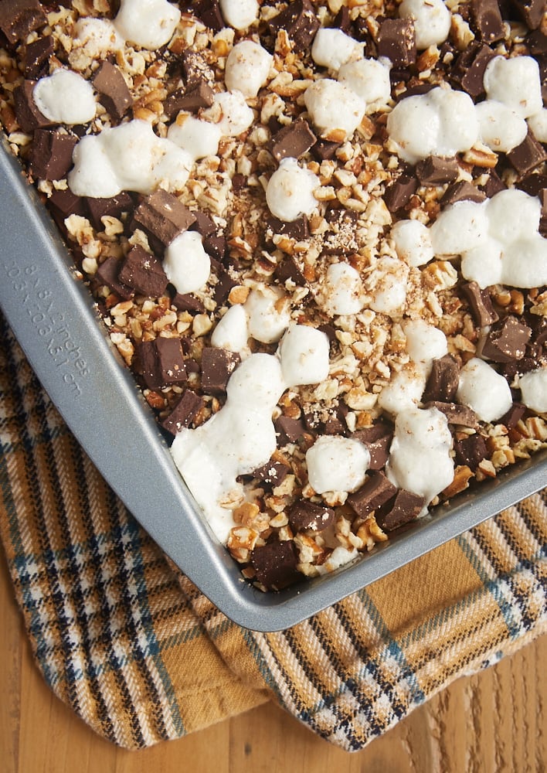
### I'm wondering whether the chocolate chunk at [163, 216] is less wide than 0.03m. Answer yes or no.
yes

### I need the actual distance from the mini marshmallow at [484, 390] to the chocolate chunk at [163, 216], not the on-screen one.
0.092m

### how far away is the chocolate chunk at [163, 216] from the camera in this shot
0.273m

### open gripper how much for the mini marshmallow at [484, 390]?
0.013m

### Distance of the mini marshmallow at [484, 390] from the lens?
0.289m

